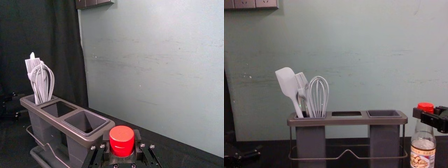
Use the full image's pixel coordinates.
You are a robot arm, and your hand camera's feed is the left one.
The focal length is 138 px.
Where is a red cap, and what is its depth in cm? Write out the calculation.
Location: (121, 138)
Edge pixels: (109, 141), (134, 141)
Span in the image = 134 - 109 = 25 px
Actual span ≈ 2.6 cm
Distance from the camera = focal length × actual span / span in the image = 138 × 2.6 / 25 = 14.4 cm
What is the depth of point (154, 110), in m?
0.754
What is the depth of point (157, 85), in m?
0.710
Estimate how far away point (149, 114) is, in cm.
78.0
